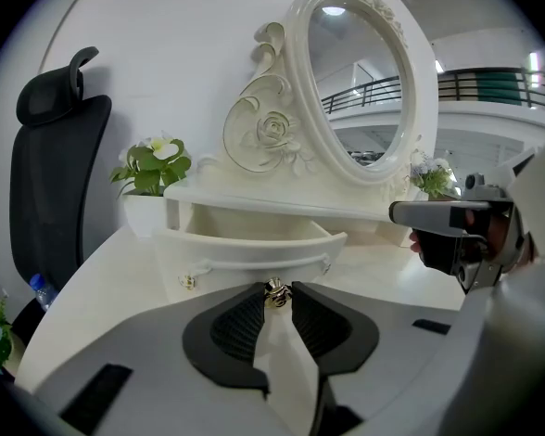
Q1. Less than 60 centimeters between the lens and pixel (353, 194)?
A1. yep

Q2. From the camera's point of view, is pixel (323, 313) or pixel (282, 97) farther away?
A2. pixel (282, 97)

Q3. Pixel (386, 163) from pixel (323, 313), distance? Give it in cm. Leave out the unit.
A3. 50.0

